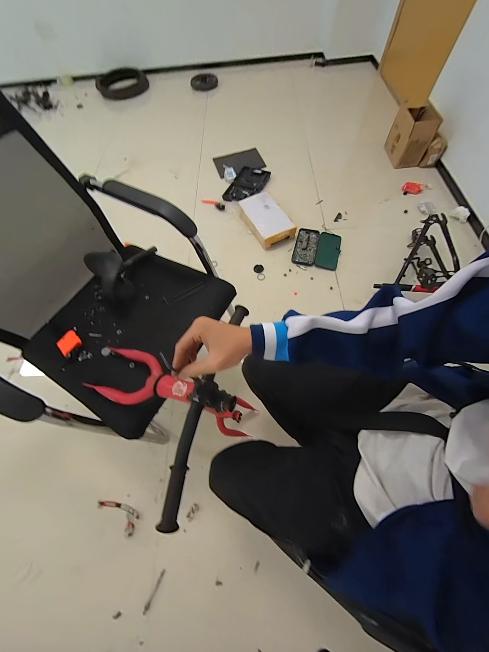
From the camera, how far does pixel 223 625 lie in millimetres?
709

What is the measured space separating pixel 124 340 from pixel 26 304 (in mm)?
280

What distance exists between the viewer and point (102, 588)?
0.749m

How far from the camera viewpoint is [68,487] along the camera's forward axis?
851 millimetres

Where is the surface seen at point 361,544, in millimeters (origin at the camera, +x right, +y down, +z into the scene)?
(182, 340, 366)

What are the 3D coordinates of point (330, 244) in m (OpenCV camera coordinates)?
(0.484, -0.462, 1.320)

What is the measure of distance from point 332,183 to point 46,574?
2.222m

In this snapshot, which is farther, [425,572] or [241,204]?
[241,204]

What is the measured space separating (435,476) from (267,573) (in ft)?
2.435

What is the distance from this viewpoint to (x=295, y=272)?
1236 millimetres

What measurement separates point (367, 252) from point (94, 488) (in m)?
1.650

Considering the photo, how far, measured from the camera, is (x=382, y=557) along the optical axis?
1.140ft

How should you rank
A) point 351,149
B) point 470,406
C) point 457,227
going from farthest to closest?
point 351,149
point 457,227
point 470,406

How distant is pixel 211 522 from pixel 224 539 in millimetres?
64

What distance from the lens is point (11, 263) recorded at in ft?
1.954

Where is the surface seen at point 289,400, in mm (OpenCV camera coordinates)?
(113, 186, 583)

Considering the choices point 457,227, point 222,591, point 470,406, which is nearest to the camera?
point 470,406

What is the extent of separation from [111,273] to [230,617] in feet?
3.518

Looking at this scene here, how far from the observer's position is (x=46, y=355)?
0.627 meters

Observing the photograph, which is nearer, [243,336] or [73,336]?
[243,336]

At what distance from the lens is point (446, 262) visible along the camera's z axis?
1166mm

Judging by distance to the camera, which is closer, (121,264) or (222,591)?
(121,264)

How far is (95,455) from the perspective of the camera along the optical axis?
2.910 feet
